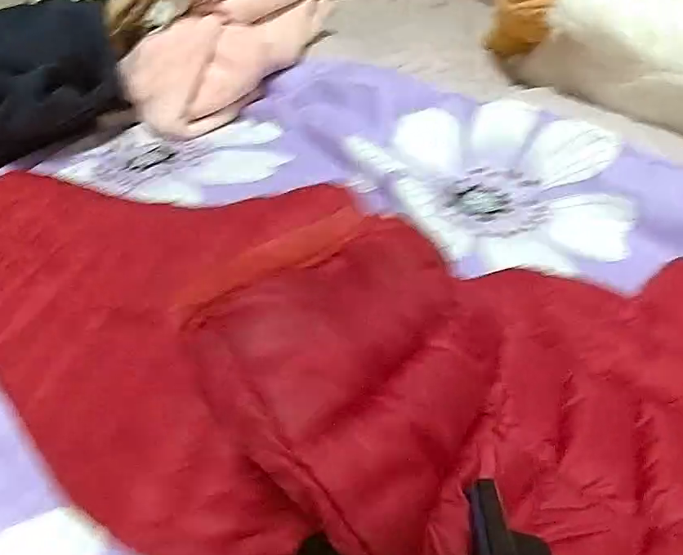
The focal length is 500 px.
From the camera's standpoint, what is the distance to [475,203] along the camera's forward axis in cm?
37.2

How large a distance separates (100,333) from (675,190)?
388 millimetres

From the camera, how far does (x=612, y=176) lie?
0.348 meters

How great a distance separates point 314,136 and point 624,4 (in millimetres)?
318

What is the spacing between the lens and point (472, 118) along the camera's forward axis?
0.410m

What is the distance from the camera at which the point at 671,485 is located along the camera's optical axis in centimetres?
13.0

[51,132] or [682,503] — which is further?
[51,132]

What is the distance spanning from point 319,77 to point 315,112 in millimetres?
47

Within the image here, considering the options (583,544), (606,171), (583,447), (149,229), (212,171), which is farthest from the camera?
(212,171)

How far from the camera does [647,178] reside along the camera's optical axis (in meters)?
0.333

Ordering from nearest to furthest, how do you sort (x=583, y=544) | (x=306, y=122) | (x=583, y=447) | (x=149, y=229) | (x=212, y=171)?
(x=583, y=544), (x=583, y=447), (x=149, y=229), (x=212, y=171), (x=306, y=122)

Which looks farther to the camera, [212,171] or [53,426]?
[212,171]

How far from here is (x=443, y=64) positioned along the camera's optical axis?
50.1cm

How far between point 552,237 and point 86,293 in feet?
0.998

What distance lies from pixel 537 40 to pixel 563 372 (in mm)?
429

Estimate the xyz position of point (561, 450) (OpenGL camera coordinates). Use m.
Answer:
(0.069, -0.053, -0.140)

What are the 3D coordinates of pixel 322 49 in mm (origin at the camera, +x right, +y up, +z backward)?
(-30, 263, -536)

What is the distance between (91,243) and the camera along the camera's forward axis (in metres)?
0.269

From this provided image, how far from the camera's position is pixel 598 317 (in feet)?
0.660

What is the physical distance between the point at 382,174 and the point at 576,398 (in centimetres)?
24.0

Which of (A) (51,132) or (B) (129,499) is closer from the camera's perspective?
(B) (129,499)

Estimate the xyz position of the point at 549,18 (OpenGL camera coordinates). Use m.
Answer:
(0.182, 0.258, -0.406)

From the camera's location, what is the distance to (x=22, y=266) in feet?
0.892
